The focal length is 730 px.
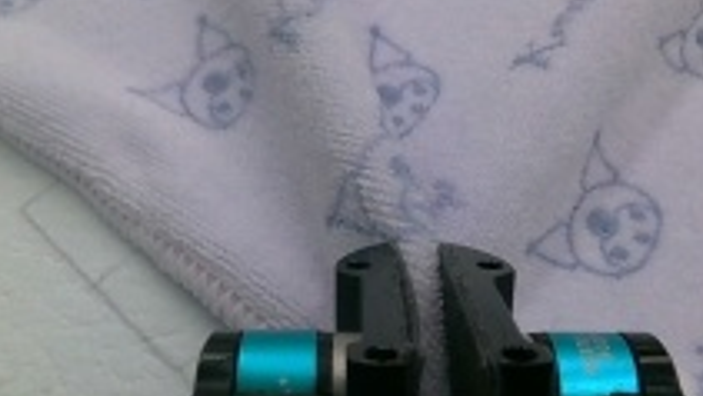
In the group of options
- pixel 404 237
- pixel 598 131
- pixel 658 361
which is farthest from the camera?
pixel 598 131

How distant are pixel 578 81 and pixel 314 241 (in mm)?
58

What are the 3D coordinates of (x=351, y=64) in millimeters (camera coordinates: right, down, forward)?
(0, -23, 130)

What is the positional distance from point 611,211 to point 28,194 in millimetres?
107

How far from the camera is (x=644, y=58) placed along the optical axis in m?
0.141

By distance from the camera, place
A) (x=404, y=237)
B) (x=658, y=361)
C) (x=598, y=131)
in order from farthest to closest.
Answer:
(x=598, y=131) → (x=404, y=237) → (x=658, y=361)

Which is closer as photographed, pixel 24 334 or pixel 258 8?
pixel 24 334

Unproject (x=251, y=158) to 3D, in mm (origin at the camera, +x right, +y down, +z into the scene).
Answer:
(-17, -7, 127)

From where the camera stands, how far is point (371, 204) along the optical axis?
109mm

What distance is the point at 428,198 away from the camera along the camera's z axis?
0.115m

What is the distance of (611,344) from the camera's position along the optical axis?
8.3 cm

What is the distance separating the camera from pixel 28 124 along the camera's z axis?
0.454ft

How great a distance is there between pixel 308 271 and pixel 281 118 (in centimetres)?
3.1

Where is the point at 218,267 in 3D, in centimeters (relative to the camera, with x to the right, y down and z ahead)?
(-2.1, 1.1, 11.1)

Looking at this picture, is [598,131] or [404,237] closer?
[404,237]

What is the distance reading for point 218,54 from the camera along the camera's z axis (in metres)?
0.145

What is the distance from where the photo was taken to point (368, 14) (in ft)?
0.478

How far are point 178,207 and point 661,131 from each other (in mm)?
86

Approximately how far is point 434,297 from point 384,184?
0.021 m

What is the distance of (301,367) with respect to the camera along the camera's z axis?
0.080 meters

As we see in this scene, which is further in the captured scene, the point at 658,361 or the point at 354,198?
the point at 354,198

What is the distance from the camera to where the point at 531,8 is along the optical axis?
0.488 ft

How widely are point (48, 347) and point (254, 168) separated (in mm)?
48
